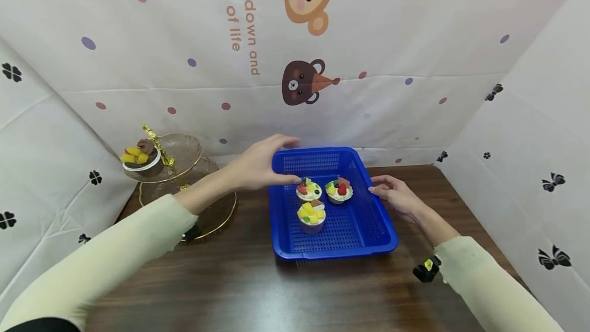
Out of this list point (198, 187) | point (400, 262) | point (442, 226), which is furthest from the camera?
point (400, 262)

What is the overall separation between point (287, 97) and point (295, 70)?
72mm

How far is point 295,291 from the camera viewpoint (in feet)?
1.761

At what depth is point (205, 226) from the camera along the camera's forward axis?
642 mm

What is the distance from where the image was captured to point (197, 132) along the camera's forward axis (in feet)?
1.971

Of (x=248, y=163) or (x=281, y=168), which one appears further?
(x=281, y=168)

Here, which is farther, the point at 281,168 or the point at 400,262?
the point at 281,168

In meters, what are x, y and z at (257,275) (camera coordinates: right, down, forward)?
(-0.086, 0.280, 0.563)

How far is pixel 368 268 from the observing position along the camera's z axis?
59.4cm

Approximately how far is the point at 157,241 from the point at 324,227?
0.424m

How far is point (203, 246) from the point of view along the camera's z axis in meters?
0.612

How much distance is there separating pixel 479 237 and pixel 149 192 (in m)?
0.847

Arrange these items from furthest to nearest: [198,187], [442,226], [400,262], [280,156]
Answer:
[280,156]
[400,262]
[442,226]
[198,187]

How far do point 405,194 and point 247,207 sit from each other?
0.417m

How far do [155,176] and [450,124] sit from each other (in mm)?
762

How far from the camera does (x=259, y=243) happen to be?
628 mm

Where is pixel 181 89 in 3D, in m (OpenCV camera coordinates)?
(-0.233, -0.174, 0.480)

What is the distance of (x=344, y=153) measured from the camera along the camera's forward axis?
73.2cm

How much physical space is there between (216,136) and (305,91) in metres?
0.263

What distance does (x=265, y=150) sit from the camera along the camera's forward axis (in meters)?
0.406

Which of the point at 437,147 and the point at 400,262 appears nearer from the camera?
the point at 400,262

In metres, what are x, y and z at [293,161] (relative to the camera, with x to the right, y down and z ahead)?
(-0.005, -0.015, 0.734)

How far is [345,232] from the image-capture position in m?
0.644
